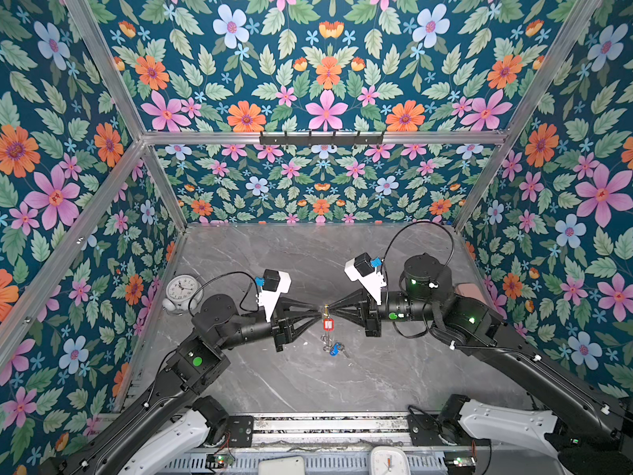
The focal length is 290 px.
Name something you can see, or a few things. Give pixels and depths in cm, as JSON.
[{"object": "white square clock", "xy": [384, 460], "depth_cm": 69.2}, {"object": "black hook rail", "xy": [309, 140], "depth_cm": 93.3}]
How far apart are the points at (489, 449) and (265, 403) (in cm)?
58.4
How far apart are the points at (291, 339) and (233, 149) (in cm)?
71.7
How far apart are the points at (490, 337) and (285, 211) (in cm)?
91.2
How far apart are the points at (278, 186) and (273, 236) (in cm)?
20.4
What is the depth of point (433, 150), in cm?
100.9
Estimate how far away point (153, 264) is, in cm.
106.8
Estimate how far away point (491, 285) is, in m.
1.073
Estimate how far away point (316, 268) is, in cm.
109.5
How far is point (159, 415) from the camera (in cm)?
46.4
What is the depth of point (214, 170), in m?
1.058
